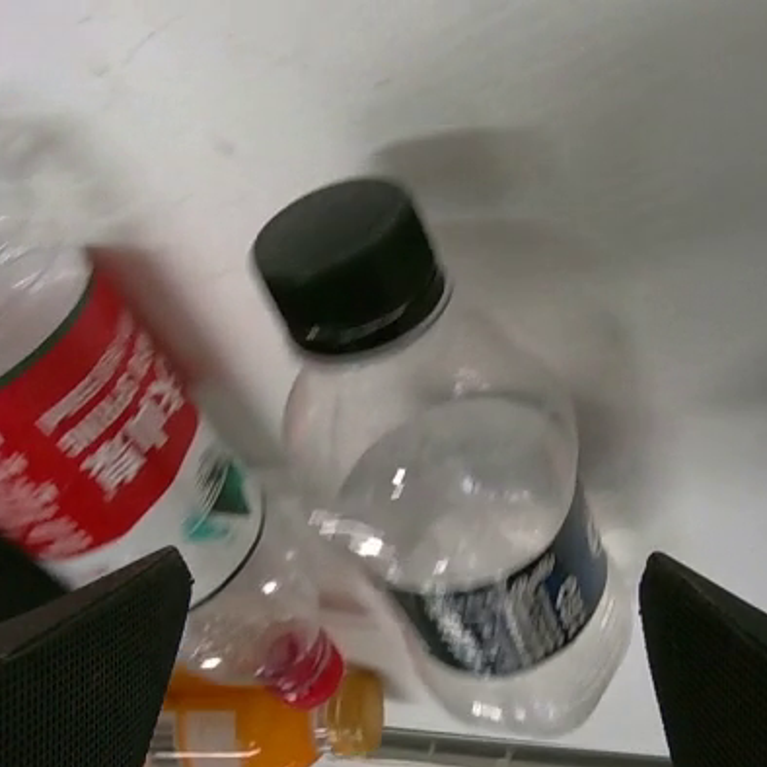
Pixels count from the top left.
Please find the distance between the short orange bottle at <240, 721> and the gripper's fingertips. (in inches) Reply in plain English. The Euclidean distance from the gripper fingertips to the short orange bottle at <240, 721> is 10.1 in.
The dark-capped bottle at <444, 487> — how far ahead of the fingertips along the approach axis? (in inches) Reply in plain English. Along where the gripper points, the separation between its tips and the dark-capped bottle at <444, 487> is 0.4 in.
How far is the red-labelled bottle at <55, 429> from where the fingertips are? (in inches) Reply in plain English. Measured from the fingertips, the red-labelled bottle at <55, 429> is 3.7 in away.
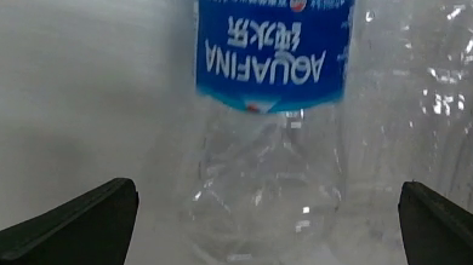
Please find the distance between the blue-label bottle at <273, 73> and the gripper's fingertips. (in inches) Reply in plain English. The Euclidean distance from the gripper fingertips to the blue-label bottle at <273, 73> is 1.5 in.
